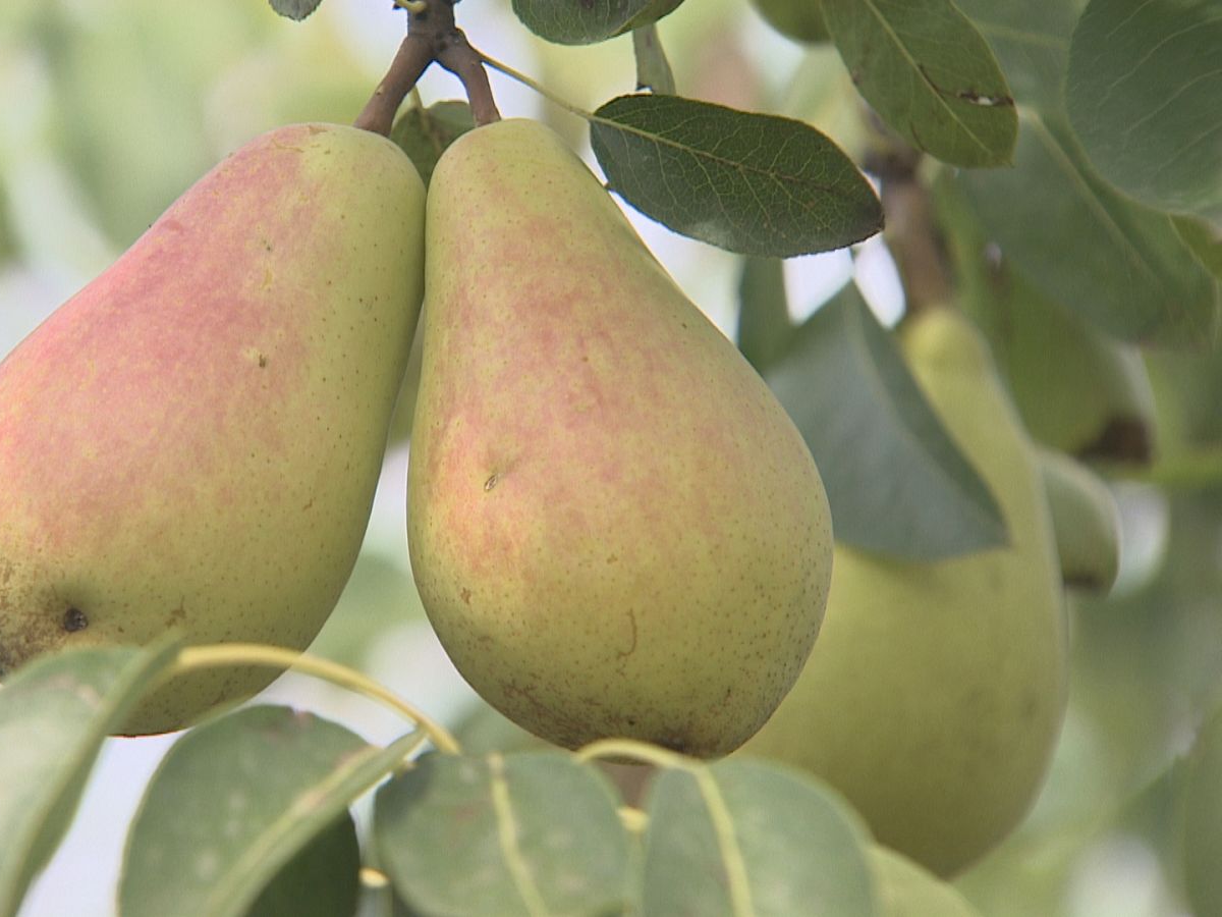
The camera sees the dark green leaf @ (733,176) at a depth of 48 centimeters.
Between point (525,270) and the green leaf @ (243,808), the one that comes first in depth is the green leaf @ (243,808).
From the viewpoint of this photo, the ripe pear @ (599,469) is 41 centimeters away.
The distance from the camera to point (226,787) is 38 centimeters.
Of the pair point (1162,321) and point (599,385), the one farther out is point (1162,321).
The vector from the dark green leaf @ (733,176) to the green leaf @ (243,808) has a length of 16 centimeters.
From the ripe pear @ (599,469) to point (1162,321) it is 24 centimeters.
